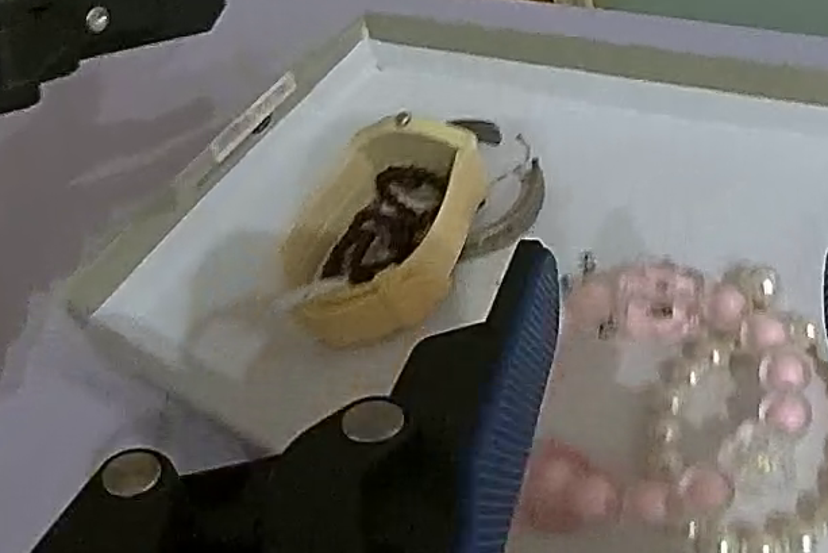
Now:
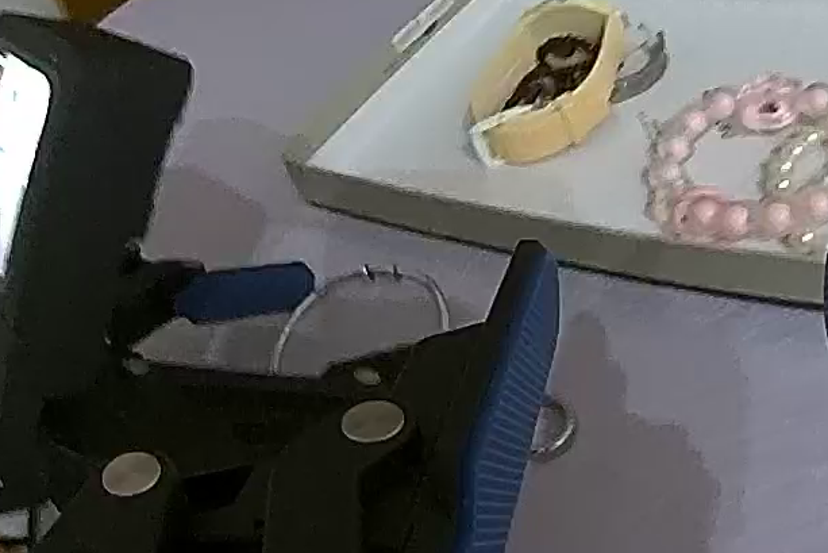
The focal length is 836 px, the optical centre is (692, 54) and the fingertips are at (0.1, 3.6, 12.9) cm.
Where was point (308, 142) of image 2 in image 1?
[97, 286]
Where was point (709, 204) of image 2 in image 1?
[563, 463]
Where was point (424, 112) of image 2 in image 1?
[230, 261]
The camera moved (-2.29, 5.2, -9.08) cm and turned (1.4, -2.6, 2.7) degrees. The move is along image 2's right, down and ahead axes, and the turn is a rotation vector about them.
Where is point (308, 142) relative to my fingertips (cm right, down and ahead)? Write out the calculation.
Same point in image 1: (97, 286)
Lens distortion: too large to triangulate
Depth ≈ 30.5 cm
Right of the camera ≈ -15.2 cm
Down from the camera ≈ 3.5 cm
From the fingertips = (right, down, depth) - fingertips = (-15.2, 3.5, 30.5) - (0.1, 3.6, 12.9) = (-15.3, -0.1, 17.6) cm
Between the fingers? no
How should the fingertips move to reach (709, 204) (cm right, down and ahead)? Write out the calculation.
Same point in image 1: (563, 463)
Lens distortion: too large to triangulate
Depth ≈ 26.2 cm
Right of the camera = (x - centre x) * depth / focal length = (709 - 692) * 26.2 / 836 = 0.5 cm
Down from the camera = (y - centre y) * depth / focal length = (204 - 54) * 26.2 / 836 = 4.7 cm
From the fingertips = (right, down, depth) - fingertips = (0.5, 4.7, 26.2) - (0.1, 3.6, 12.9) = (0.4, 1.1, 13.3) cm
Between the fingers? no
